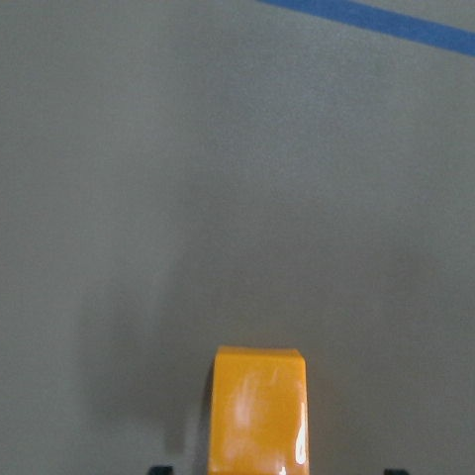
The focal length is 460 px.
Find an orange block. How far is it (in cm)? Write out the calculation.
Position in the image: (259, 427)
Opposite edges: (212, 410), (306, 410)
Size in pixels = 306 - 212 = 94 px
Physical size ≈ 3.1 cm
Distance from the camera = focal length * physical size / size in pixels = 460 * 3.1 / 94 = 15.2 cm
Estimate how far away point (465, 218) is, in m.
0.182
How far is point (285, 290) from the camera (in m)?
0.180
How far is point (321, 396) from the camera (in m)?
0.176
